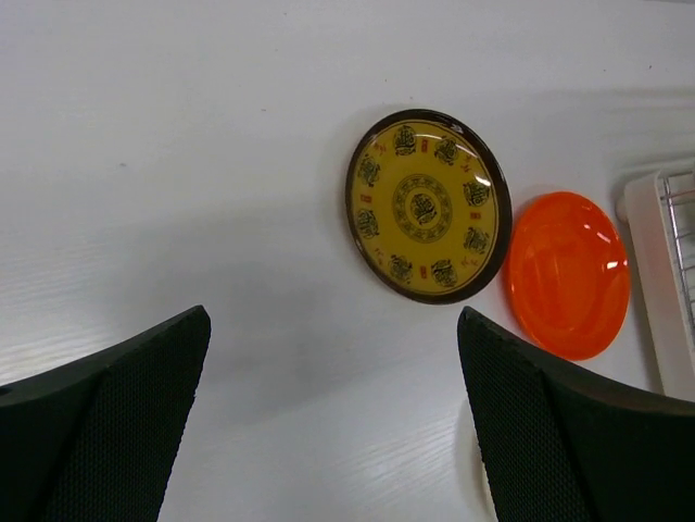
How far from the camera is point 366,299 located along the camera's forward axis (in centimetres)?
31.3

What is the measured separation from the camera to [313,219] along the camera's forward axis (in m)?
0.30

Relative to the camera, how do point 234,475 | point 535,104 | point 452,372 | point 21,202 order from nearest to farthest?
point 21,202, point 234,475, point 452,372, point 535,104

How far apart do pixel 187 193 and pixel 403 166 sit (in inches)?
6.37

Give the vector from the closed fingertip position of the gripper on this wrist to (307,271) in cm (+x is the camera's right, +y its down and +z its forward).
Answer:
(-2.1, -1.2, 14.7)

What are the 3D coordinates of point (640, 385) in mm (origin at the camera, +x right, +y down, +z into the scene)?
(295, 121, 426)

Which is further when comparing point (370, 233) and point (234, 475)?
point (370, 233)

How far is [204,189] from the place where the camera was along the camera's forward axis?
0.900 feet

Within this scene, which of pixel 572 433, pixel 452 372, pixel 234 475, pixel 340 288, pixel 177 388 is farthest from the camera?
pixel 452 372

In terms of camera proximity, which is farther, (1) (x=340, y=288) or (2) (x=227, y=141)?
(1) (x=340, y=288)

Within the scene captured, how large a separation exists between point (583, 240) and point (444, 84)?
0.642 ft

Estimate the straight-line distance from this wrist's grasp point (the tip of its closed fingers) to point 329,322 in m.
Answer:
0.15

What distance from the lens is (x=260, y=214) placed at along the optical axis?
28.7cm

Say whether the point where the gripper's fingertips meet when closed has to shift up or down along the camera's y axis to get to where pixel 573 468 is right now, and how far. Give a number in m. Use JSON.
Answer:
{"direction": "down", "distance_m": 0.017}

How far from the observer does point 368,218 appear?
317 millimetres

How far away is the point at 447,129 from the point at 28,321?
0.31m

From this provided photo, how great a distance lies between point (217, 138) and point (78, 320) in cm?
13.9

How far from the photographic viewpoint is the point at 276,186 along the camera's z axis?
29.4 cm

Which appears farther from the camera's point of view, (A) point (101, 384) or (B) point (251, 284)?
(B) point (251, 284)

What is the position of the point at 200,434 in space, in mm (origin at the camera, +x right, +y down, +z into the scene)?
(-90, 103, 259)

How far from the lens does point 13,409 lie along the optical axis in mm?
62

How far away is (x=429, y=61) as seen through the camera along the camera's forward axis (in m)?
0.36

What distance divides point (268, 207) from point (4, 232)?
148 mm

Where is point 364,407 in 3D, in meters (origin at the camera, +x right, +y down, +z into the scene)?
(0.012, 0.101, 0.304)

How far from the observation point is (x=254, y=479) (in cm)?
26.9

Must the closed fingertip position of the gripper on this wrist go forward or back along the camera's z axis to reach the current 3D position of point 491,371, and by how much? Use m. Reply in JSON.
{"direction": "back", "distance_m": 0.039}

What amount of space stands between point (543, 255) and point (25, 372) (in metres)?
0.39
